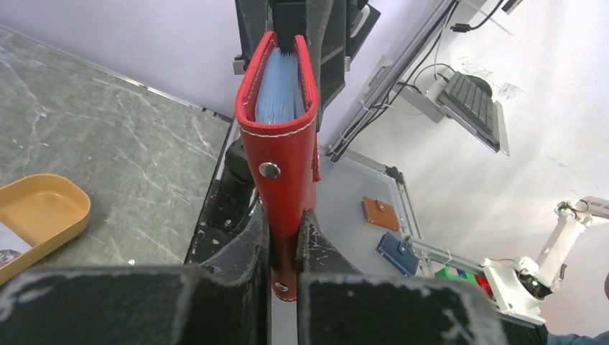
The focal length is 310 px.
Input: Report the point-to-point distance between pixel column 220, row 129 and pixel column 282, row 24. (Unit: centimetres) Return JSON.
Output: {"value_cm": 65.1}
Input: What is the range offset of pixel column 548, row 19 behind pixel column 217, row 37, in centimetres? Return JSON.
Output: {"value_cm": 14.2}
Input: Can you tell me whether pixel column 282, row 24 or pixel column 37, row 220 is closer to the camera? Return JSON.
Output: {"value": "pixel column 282, row 24"}
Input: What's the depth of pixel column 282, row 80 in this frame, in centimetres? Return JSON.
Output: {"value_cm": 11.2}
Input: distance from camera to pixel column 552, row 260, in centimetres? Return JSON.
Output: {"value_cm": 80.8}
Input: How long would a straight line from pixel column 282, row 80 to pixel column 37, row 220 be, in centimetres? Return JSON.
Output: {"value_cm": 50.3}
